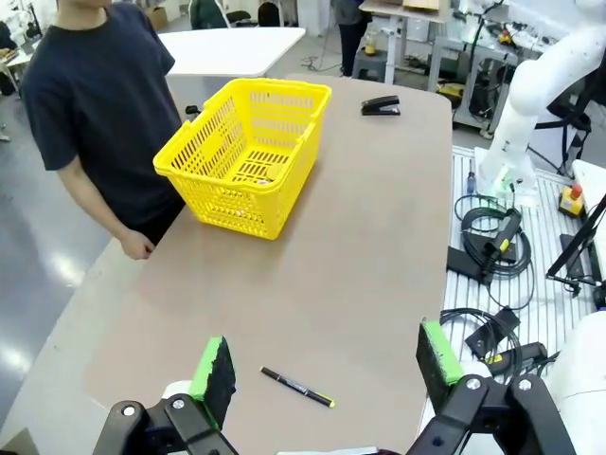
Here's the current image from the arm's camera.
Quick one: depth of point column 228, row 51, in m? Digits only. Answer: 1.401
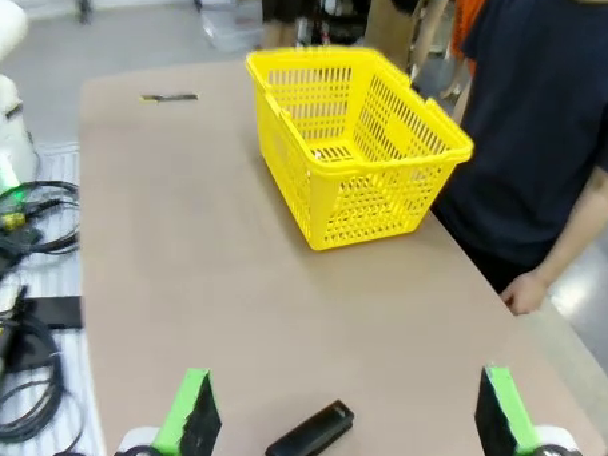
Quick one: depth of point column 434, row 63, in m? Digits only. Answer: 3.596
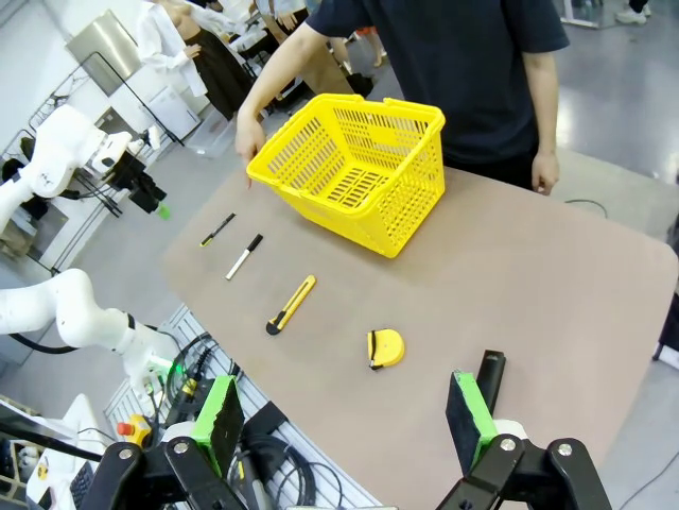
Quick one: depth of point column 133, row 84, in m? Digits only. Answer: 3.286
